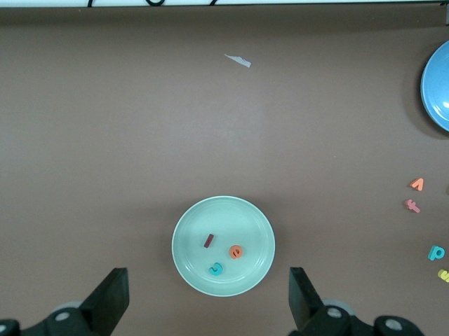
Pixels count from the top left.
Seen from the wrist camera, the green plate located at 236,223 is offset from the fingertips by 3 cm right.
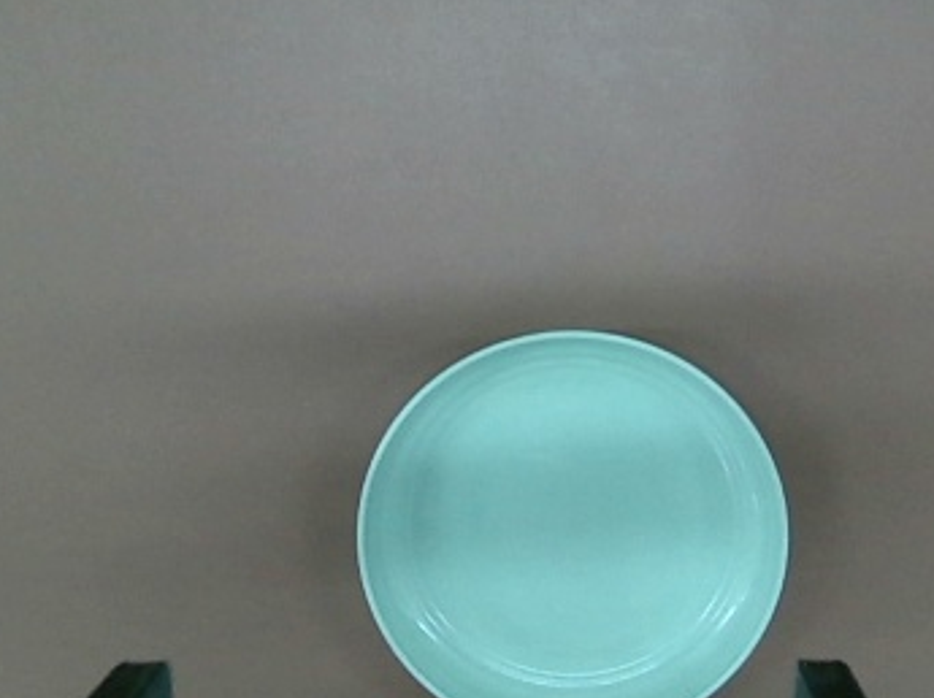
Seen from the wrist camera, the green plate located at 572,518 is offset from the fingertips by 2 cm right.
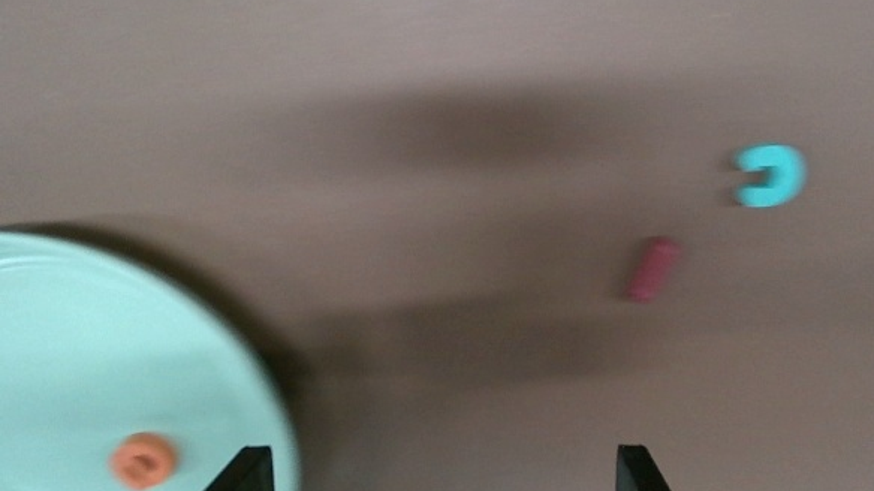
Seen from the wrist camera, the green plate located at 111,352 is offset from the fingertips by 14 cm left.
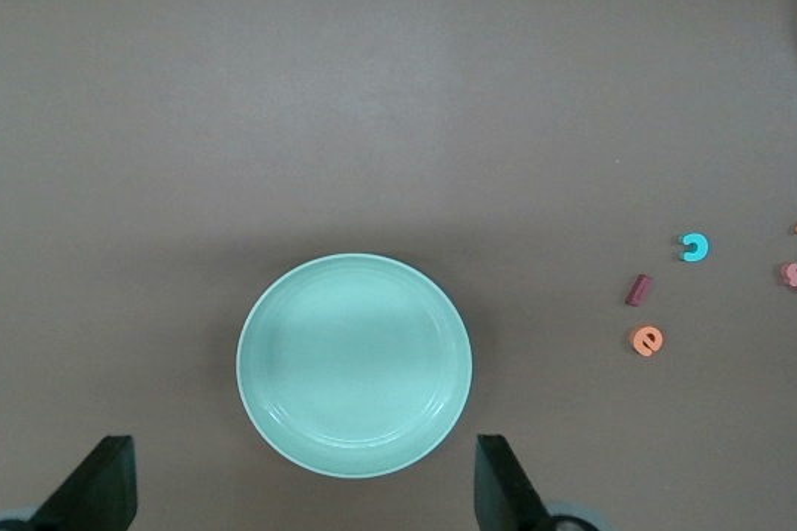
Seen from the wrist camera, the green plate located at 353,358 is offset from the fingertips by 2 cm right.
